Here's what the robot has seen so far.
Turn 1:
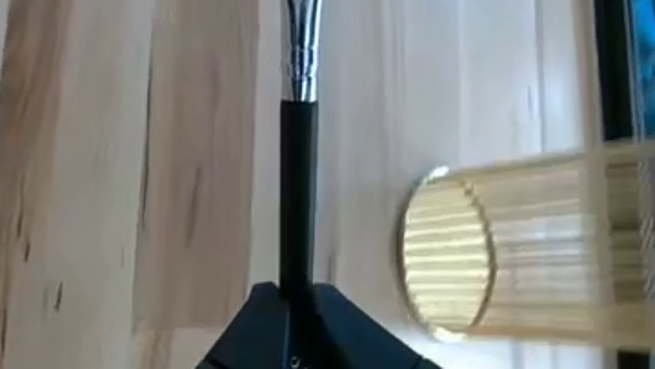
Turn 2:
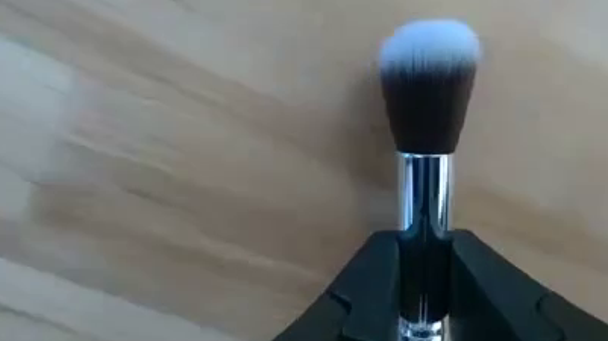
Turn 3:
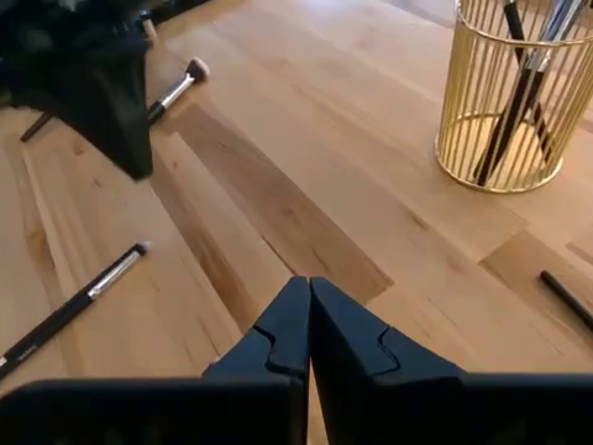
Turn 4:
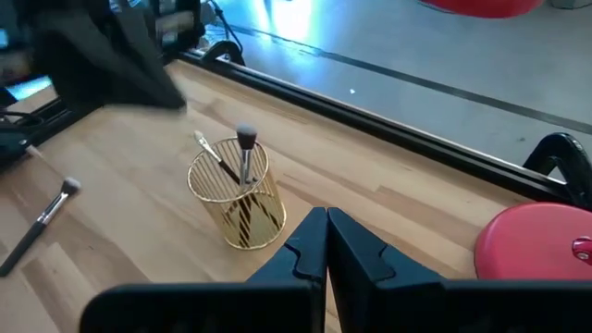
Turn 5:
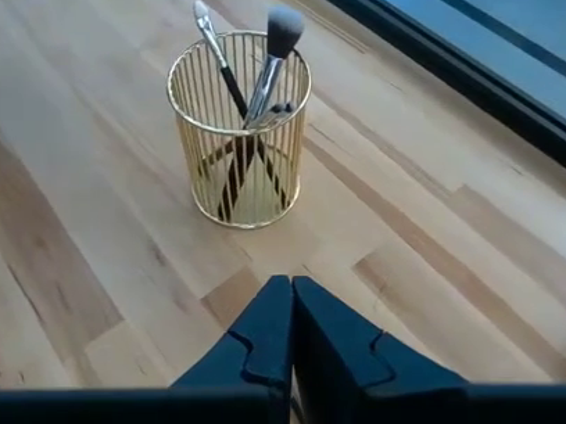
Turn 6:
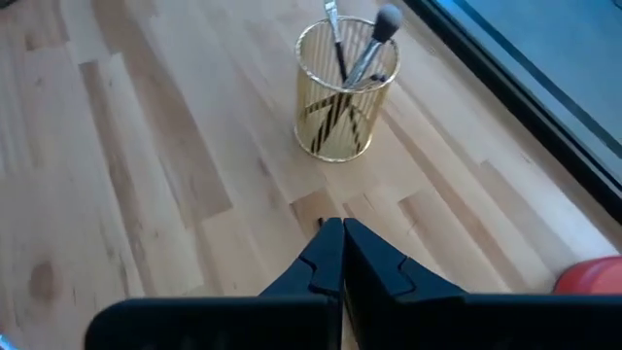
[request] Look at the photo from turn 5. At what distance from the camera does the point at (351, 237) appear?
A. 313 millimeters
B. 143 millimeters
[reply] A.
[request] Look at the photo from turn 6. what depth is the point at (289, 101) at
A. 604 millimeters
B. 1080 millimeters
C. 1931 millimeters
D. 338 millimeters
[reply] D.
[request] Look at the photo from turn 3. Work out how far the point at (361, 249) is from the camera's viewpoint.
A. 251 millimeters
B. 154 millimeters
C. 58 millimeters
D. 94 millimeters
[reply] A.
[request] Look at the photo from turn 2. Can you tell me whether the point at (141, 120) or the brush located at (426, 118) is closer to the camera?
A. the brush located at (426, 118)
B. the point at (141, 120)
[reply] A.
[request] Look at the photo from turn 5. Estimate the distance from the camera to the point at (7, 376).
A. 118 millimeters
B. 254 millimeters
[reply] B.
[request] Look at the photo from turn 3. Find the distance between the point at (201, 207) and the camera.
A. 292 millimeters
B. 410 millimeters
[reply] A.
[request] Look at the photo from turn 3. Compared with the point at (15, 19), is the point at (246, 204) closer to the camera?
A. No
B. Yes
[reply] A.
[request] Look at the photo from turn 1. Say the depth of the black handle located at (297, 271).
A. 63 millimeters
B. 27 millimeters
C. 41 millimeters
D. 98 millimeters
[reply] D.
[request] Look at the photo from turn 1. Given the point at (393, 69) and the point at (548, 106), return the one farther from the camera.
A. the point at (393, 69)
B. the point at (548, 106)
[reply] B.
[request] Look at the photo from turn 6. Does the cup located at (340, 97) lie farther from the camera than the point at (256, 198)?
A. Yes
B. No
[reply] B.
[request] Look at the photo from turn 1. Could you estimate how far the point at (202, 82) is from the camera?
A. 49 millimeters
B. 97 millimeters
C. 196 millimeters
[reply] C.
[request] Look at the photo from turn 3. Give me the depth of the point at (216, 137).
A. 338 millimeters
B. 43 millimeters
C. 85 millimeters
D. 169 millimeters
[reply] A.
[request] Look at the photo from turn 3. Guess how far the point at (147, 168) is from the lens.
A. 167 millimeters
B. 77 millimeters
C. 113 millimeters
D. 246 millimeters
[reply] D.
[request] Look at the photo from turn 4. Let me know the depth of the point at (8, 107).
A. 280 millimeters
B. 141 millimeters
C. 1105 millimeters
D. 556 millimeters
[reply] D.
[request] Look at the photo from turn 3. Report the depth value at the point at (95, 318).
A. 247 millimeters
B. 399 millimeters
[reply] A.
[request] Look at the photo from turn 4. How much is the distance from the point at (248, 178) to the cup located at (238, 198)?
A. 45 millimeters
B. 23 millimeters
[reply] A.
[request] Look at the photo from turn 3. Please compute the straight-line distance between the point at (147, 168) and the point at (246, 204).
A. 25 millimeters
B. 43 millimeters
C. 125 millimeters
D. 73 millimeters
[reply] D.
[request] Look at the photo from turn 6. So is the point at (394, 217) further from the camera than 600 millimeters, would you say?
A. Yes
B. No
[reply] B.
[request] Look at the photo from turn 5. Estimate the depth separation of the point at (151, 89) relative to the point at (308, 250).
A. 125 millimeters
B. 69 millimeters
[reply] B.
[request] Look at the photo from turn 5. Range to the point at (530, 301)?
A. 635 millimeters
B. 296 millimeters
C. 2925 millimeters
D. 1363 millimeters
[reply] B.
